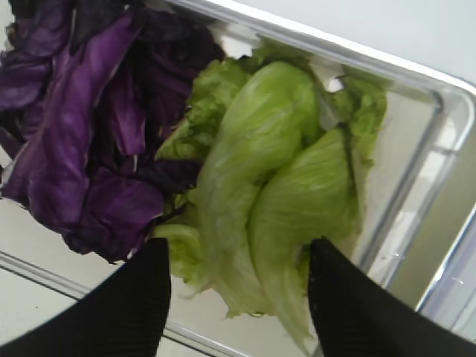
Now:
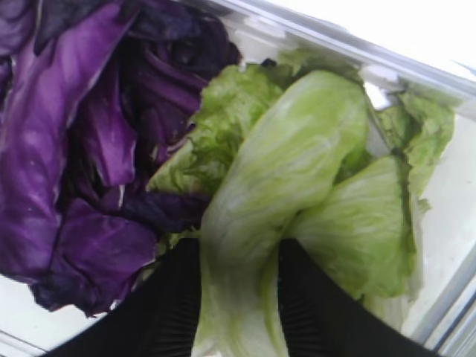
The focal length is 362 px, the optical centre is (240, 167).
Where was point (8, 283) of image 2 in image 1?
[42, 248]
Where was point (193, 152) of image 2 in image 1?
[190, 128]
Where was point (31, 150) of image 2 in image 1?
[67, 127]
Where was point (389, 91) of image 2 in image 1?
[336, 76]
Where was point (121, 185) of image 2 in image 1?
[135, 155]
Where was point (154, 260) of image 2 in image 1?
[161, 214]
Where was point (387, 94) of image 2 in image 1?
[335, 78]
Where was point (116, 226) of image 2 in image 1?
[131, 186]
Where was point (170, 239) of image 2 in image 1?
[175, 200]
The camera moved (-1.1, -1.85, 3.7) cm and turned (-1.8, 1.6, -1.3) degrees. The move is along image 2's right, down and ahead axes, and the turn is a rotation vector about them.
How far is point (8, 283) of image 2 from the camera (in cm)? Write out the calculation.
Match in image 1: (42, 248)
Lens distortion: small
Without the rotation = (42, 248) rotated by (1.8, -1.6, 1.3) degrees = (28, 233)
Disparity in y = 233 - 283 = -50 px
Pixels from centre = 233 - 167 = 66 px
Depth = (focal length × move down - pixels from centre × move ahead) / disparity = (362 × (-1.85) - 66 × 3.7) / (-50) = (-669.7 - 244.2) / (-50) = -913.9 / (-50) = 18.3 cm
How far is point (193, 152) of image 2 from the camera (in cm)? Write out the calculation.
Match in image 1: (190, 128)
Lens distortion: small
Without the rotation = (190, 128) rotated by (1.8, -1.6, 1.3) degrees = (180, 115)
Disparity in y = 115 - 152 = -37 px
Pixels from centre = 115 - 167 = -52 px
Depth = (focal length × move down - pixels from centre × move ahead) / disparity = (362 × (-1.85) - (-52) × 3.7) / (-37) = (-669.7 - (-192.4)) / (-37) = -477.3 / (-37) = 12.9 cm
